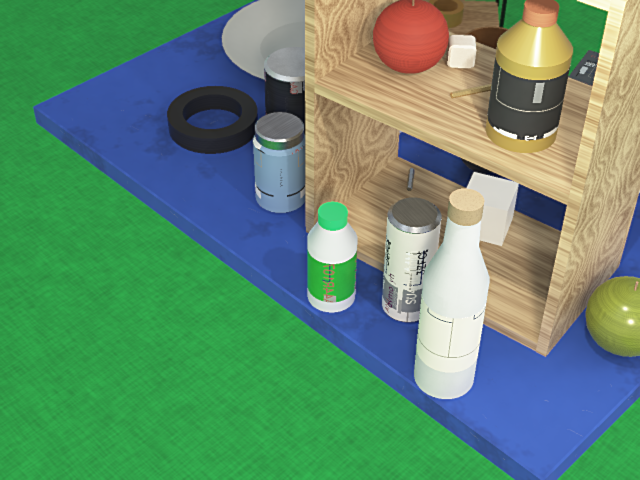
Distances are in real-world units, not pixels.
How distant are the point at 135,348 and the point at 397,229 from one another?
138.9 cm

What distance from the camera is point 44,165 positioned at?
2.783 meters

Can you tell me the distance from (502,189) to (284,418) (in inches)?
43.91

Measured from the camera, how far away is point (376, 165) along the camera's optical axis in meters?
1.270

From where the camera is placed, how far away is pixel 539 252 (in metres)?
1.180

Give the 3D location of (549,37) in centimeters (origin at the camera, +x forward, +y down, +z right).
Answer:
(92.6, -17.7, 20.1)

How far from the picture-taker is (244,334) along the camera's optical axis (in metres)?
2.345

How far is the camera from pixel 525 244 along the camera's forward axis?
119.0 cm

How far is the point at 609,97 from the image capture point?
34.59 inches

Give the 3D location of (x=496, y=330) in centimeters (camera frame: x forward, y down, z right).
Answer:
(110.8, 9.5, 18.4)

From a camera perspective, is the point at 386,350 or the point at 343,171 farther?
the point at 343,171

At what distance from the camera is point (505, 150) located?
994mm

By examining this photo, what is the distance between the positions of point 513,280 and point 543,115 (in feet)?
0.792

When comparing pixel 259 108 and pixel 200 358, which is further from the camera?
pixel 200 358

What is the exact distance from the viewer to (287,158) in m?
1.184

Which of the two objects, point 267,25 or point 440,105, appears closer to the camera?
point 440,105

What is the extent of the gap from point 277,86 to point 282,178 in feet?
0.438

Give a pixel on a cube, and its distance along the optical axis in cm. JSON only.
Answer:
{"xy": [495, 206], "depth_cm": 115.8}
